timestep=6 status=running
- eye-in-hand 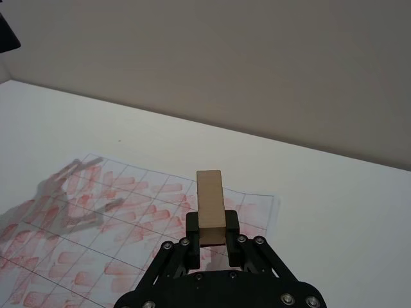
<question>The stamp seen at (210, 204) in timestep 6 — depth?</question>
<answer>about 6.9 inches</answer>
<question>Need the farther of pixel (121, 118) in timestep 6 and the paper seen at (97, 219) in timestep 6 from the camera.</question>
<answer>pixel (121, 118) in timestep 6</answer>
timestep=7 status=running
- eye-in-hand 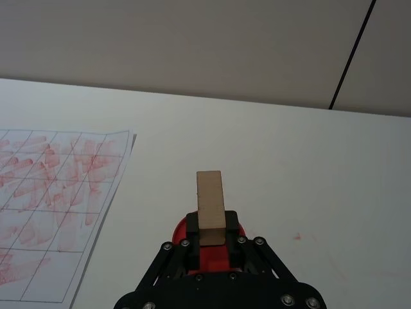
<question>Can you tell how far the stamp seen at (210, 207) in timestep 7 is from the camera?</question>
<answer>about 6.8 inches</answer>
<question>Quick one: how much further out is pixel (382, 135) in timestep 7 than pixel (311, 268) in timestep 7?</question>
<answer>about 4.3 inches</answer>
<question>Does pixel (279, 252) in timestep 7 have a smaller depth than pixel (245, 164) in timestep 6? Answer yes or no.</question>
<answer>yes</answer>
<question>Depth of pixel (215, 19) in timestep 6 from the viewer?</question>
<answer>about 11.6 inches</answer>
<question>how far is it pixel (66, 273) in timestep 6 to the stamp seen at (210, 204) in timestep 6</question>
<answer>about 6.7 inches</answer>
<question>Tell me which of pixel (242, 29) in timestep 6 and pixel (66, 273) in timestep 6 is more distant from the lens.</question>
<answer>pixel (242, 29) in timestep 6</answer>
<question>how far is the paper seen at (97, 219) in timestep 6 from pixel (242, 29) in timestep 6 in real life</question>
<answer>about 10.6 inches</answer>
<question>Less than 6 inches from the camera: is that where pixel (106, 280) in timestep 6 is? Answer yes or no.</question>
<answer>no</answer>
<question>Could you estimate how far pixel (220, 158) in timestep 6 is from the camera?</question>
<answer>about 13.2 inches</answer>
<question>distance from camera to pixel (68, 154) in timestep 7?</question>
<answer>about 12.1 inches</answer>
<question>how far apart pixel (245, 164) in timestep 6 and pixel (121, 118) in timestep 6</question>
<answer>about 8.5 inches</answer>
